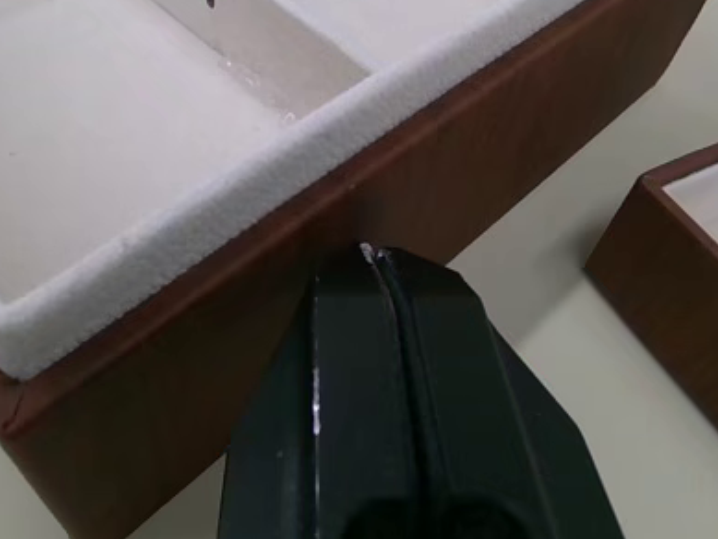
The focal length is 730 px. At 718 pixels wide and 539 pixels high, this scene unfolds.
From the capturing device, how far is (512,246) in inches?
5.93

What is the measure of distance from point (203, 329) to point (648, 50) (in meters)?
0.128

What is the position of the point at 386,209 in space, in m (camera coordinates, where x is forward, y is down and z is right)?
(0.105, -0.009, 0.004)

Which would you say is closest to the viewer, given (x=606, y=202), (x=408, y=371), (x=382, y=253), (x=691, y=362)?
(x=408, y=371)

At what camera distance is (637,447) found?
0.130 meters

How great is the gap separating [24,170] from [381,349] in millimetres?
112

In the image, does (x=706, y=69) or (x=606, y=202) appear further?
(x=706, y=69)

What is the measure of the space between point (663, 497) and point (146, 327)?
93 mm

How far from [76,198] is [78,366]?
81 millimetres

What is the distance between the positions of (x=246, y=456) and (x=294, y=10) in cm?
10.6

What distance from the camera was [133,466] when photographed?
9.8cm

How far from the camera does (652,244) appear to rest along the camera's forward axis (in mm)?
132

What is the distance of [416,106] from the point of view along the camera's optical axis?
0.325 ft

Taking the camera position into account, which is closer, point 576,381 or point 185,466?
point 185,466

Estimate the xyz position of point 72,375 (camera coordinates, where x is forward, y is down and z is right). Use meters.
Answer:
(0.075, 0.011, -0.030)

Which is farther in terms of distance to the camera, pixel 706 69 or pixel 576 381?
pixel 706 69

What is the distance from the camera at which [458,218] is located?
0.137 metres

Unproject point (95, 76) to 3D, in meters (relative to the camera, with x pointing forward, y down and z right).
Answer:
(0.165, -0.046, -0.063)

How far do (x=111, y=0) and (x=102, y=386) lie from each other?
13.6 centimetres

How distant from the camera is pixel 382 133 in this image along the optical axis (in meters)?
0.097

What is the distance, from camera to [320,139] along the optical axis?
0.086 meters

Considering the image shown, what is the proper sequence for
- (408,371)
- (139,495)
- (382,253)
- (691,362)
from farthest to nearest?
(691,362), (139,495), (382,253), (408,371)

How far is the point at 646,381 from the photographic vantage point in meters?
0.137
